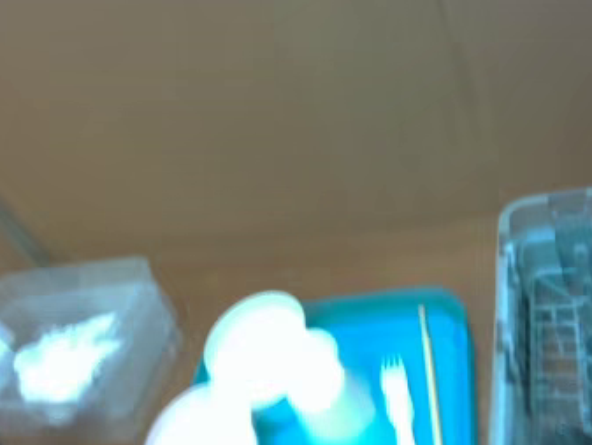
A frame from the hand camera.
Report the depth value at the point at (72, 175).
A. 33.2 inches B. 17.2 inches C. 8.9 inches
A.
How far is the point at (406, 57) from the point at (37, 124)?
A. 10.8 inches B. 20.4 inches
B.
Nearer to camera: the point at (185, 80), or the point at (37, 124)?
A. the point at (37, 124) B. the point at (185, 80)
B.
